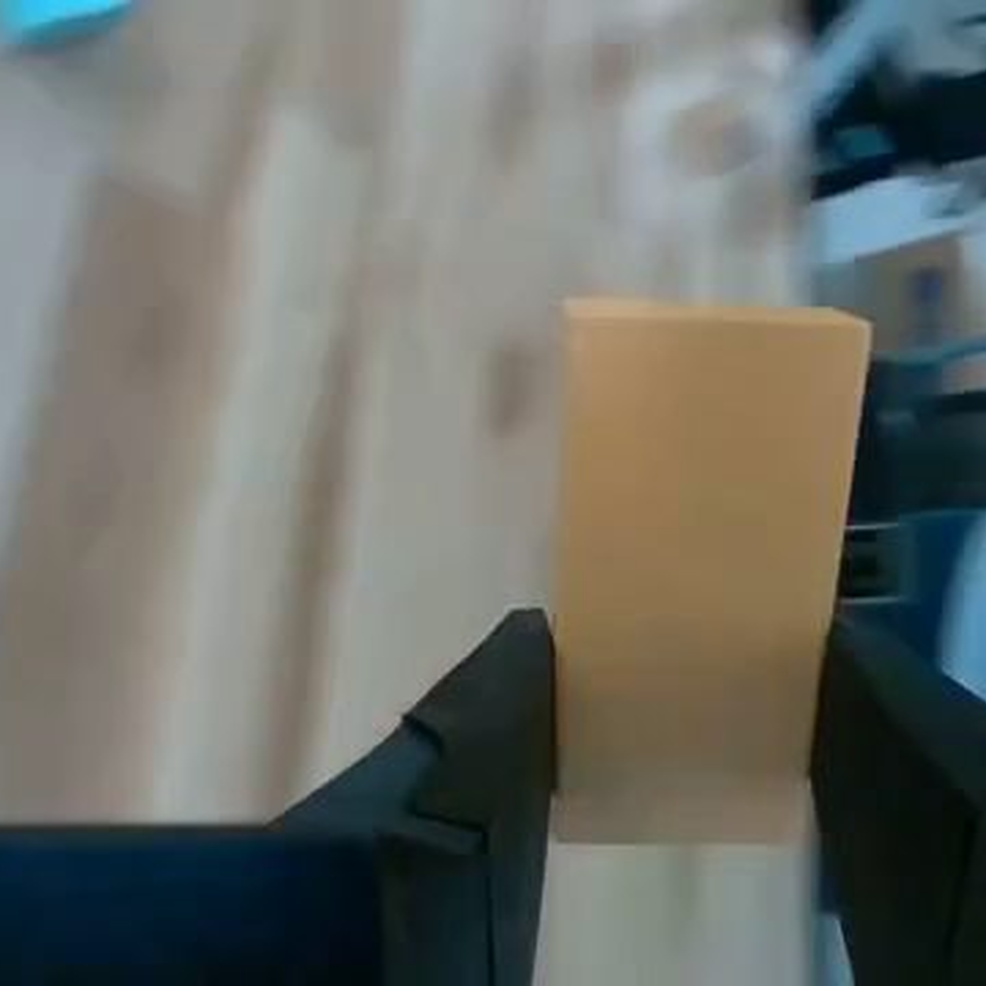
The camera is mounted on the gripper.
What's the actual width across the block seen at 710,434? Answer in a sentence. A gripper closing on the block seen at 710,434 needs an opening of about 1.1 inches.
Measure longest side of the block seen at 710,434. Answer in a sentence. The estimated length of the block seen at 710,434 is 2.3 inches.
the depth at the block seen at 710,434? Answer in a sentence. The depth of the block seen at 710,434 is 3.5 inches.
